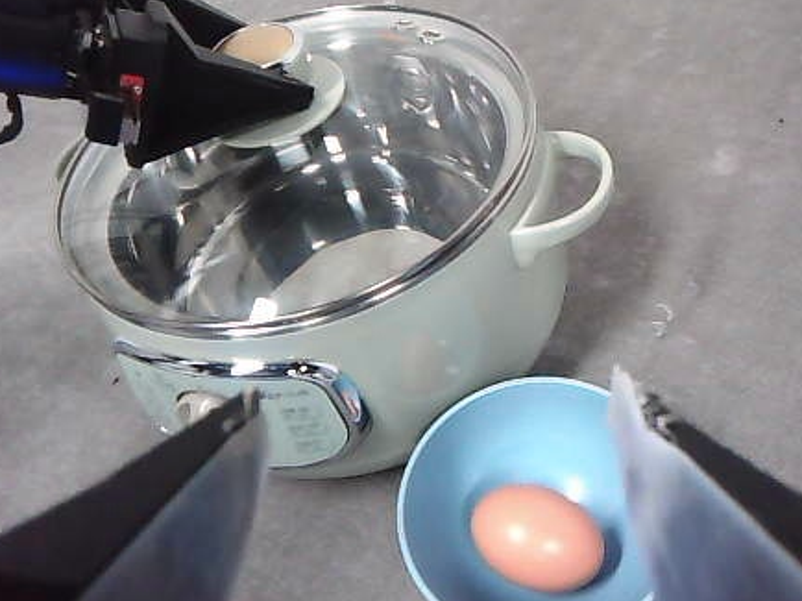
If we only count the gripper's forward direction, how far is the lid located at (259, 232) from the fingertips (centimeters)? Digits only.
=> 36.6
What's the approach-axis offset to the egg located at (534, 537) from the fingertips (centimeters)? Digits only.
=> 17.2
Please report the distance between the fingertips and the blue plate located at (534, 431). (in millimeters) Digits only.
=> 274
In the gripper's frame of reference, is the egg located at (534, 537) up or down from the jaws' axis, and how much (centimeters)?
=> down by 17.1
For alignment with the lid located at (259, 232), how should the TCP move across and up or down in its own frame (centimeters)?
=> left by 11.3, down by 10.3
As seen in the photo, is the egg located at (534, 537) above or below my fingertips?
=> Below.
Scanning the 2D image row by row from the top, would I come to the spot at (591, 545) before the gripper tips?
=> Nope.
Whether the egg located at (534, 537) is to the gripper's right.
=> Yep.
